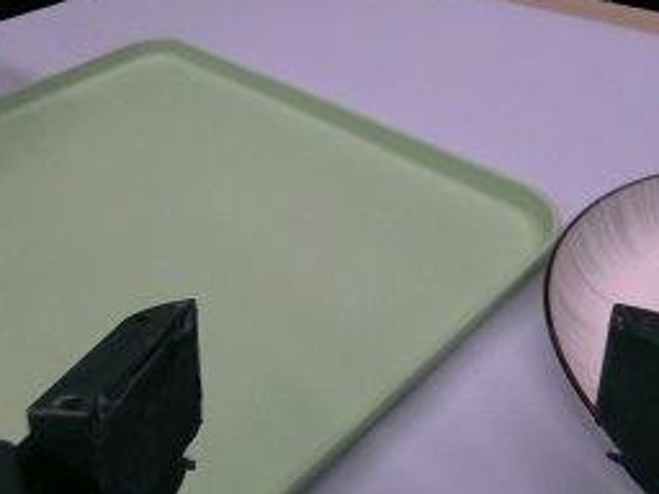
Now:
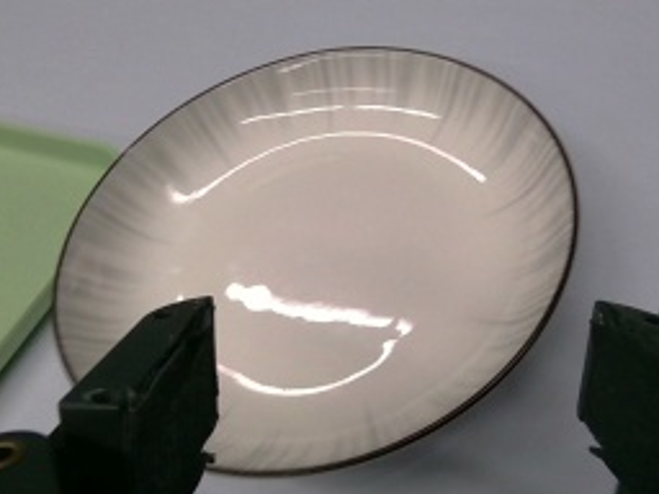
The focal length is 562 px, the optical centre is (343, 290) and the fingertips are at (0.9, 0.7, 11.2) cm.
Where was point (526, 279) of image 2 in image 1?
out of view
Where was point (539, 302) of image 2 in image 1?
out of view
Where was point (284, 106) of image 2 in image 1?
out of view
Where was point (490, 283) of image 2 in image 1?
out of view
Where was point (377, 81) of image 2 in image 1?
out of view
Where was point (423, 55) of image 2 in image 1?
out of view
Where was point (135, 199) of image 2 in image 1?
[593, 252]
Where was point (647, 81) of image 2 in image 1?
out of view
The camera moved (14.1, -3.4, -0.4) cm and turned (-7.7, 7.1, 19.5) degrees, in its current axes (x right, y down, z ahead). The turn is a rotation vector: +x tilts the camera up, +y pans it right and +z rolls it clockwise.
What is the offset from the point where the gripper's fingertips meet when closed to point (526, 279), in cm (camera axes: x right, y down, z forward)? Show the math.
In image 1: out of view, so can't triangulate
Depth ~ 18.2 cm
Right of the camera = (x - centre x) * depth / focal length = (526 - 343) * 18.2 / 562 = 5.9 cm
Down from the camera = (y - centre y) * depth / focal length = (279 - 290) * 18.2 / 562 = -0.4 cm
Offset = (right, down, depth) - fingertips = (5.9, -0.4, 18.2) - (0.9, 0.7, 11.2) = (5.0, -1.1, 7.0) cm
Is that point where the fingertips would close? no
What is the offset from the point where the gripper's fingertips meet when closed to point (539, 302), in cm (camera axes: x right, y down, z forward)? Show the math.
In image 1: out of view, so can't triangulate
Depth ~ 16.6 cm
Right of the camera = (x - centre x) * depth / focal length = (539 - 343) * 16.6 / 562 = 5.8 cm
Down from the camera = (y - centre y) * depth / focal length = (302 - 290) * 16.6 / 562 = 0.4 cm
Offset = (right, down, depth) - fingertips = (5.8, 0.4, 16.6) - (0.9, 0.7, 11.2) = (4.9, -0.3, 5.4) cm
Is that point where the fingertips would close? no
